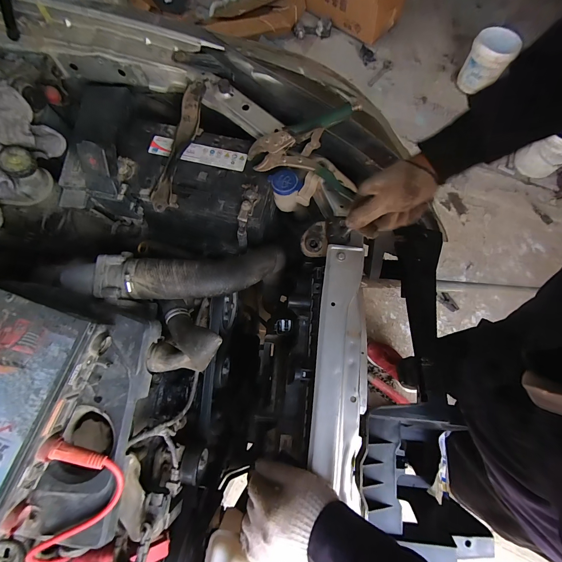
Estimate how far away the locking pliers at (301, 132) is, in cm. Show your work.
Edge pixels: (247, 159), (359, 106)
True span across the line of sight: about 22.5 cm
Span in pixels = sqrt((359 - 247)^2 + (159 - 106)^2) = 124 px
Focal length: about 290 px
Depth = focal length * true span / span in pixels = 290 * 22.5 / 124 = 52.6 cm
